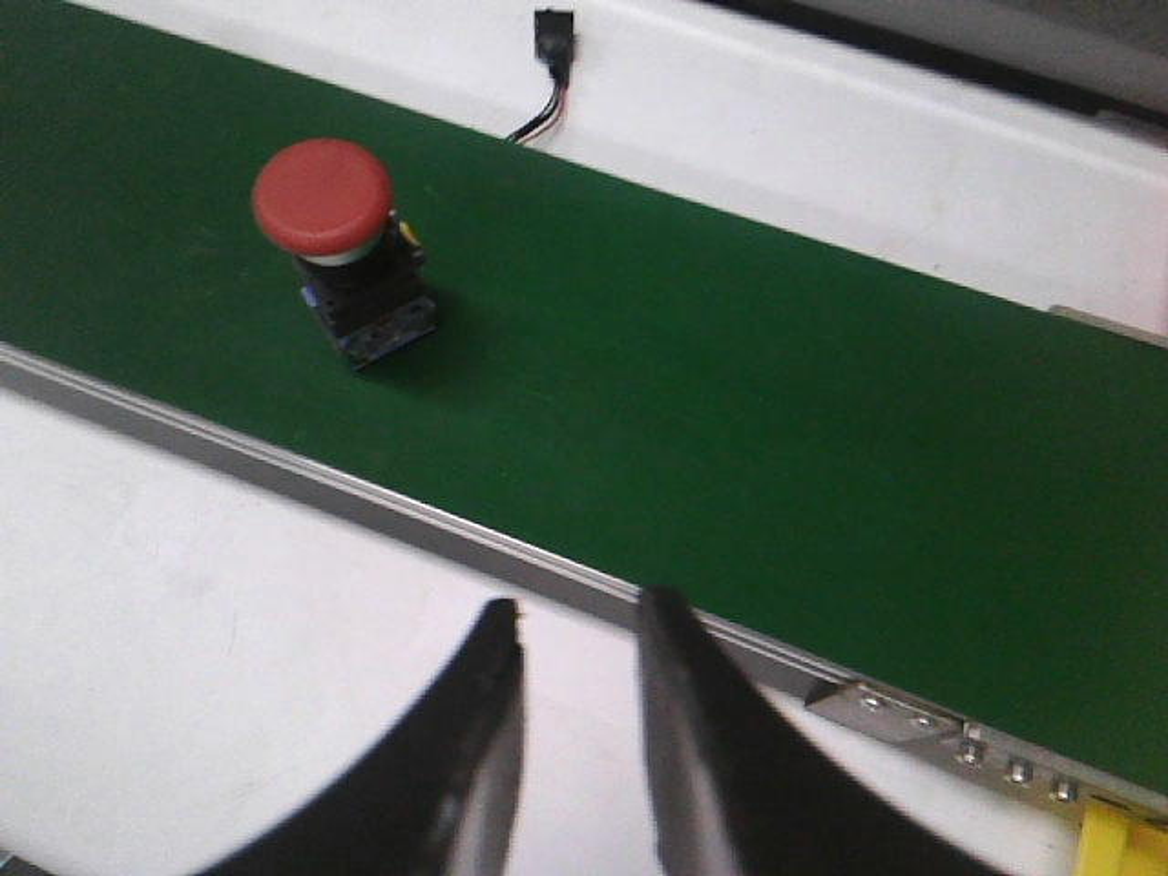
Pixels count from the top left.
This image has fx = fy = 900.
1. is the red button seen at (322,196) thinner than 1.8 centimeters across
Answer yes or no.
No
